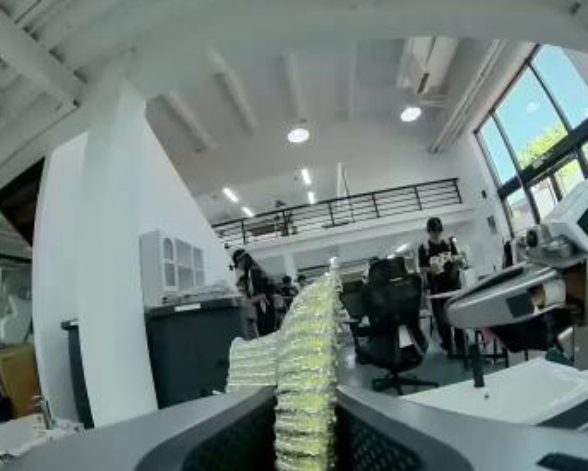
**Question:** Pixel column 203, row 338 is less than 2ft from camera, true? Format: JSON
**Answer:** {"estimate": false}

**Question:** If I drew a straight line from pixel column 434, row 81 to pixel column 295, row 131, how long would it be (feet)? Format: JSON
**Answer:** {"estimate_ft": 11.0}

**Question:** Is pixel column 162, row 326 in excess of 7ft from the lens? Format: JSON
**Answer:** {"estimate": false}

